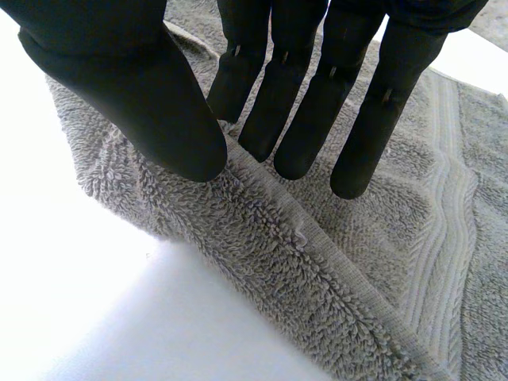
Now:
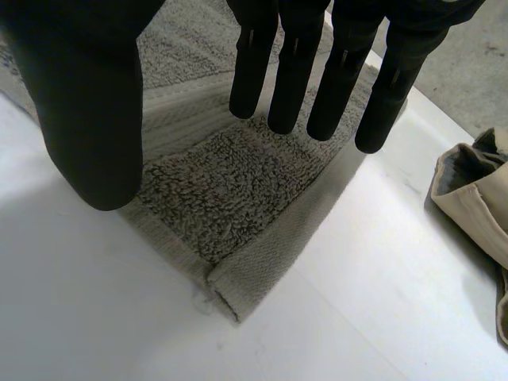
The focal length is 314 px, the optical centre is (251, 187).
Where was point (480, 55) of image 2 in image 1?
out of view
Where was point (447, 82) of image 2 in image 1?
out of view
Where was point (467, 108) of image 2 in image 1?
out of view
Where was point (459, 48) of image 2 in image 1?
out of view
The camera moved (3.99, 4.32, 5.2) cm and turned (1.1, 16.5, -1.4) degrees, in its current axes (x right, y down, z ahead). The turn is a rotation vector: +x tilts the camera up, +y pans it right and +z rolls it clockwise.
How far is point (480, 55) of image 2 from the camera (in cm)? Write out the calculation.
Match in image 1: out of view, so can't triangulate
Depth by eye ≈ 48.7 cm
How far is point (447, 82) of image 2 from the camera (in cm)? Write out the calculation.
Match in image 1: out of view, so can't triangulate
Depth by eye ≈ 52.3 cm
